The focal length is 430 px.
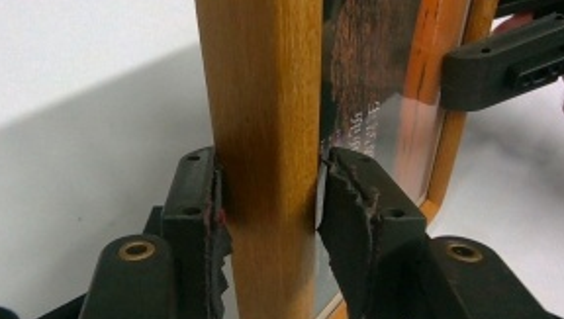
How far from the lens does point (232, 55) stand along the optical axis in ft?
0.250

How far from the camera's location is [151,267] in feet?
0.211

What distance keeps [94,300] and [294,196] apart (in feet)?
0.142

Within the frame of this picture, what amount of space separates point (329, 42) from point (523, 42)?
0.316ft

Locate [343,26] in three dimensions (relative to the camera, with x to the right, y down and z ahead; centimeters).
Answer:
(1.2, -2.7, 8.8)

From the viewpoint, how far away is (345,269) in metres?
0.086

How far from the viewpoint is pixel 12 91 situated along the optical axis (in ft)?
0.595

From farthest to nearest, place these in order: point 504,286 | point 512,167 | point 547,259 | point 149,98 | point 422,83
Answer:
1. point 512,167
2. point 547,259
3. point 149,98
4. point 422,83
5. point 504,286

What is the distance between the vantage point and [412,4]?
0.112 m

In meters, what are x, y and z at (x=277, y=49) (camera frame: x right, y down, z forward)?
(-0.001, -0.018, 0.070)

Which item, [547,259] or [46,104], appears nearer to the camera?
[46,104]

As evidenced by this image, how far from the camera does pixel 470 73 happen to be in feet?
0.500

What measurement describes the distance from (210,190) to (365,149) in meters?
0.056

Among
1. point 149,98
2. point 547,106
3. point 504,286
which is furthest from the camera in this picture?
point 547,106

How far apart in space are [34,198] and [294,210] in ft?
0.395

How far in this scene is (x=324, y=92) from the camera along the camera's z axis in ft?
0.294

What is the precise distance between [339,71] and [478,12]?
8.8cm

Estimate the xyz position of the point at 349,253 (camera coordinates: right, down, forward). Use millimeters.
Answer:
(13, 18, 84)

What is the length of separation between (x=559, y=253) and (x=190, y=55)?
222 millimetres

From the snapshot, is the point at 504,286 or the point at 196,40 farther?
the point at 196,40

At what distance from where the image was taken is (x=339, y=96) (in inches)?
3.80

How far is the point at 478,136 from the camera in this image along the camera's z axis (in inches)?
10.90

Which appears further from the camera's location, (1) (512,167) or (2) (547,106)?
(2) (547,106)
